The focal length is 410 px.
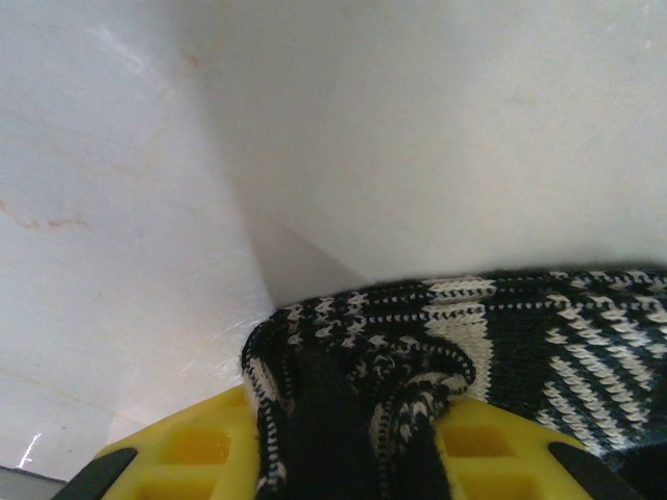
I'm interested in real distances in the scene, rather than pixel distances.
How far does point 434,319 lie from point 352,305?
1.6cm

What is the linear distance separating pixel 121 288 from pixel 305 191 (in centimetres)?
4.2

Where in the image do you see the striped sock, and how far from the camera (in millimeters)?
(542, 333), 82 millimeters

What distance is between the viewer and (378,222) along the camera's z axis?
0.227 ft

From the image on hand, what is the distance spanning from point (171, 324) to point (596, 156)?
0.273ft

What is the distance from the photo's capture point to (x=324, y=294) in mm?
80

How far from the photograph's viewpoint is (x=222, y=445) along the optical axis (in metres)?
0.070

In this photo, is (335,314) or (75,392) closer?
(335,314)

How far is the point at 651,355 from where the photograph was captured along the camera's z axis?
0.085 metres

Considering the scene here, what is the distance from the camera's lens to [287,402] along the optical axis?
7.5 cm

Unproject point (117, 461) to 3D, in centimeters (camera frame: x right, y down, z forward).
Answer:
(-3.2, 3.2, 6.0)

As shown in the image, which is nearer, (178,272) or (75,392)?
(178,272)

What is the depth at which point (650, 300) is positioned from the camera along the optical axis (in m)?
0.078

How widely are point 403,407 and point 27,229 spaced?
71mm

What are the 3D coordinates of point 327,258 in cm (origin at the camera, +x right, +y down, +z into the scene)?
(-0.1, 0.2, 7.4)

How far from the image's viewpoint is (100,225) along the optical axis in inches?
2.68

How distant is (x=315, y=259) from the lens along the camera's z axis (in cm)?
7.5

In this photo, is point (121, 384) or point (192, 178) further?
point (121, 384)
